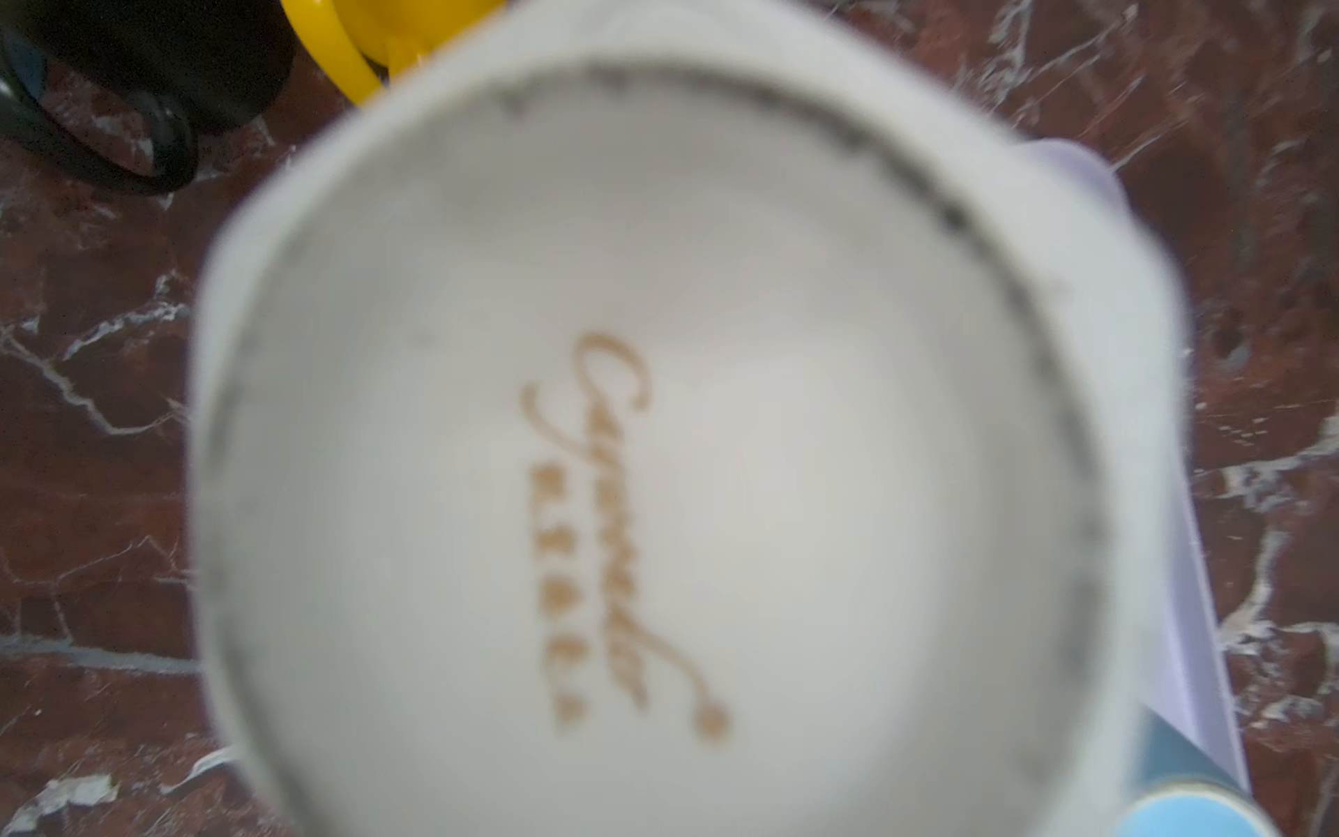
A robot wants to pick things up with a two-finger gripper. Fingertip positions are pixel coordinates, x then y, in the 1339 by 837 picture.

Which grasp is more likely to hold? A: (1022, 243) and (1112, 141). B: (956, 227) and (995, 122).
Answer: A

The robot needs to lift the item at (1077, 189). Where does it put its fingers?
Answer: [[1029, 231], [1109, 155]]

